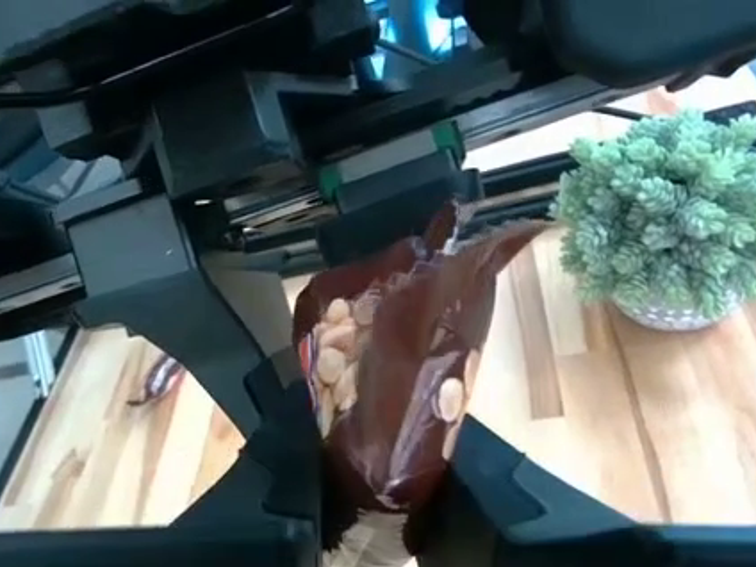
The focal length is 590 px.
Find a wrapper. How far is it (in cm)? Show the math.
Location: (391, 311)
Edges: (300, 353), (462, 418)
Size in pixels = √((462 - 300)² + (418 - 353)²) = 175 px
Physical size ≈ 2.5 cm
Distance = focal length × physical size / size in pixels = 590 × 2.5 / 175 = 8.4 cm
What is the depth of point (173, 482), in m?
0.515
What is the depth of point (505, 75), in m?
0.109
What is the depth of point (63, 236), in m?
0.133
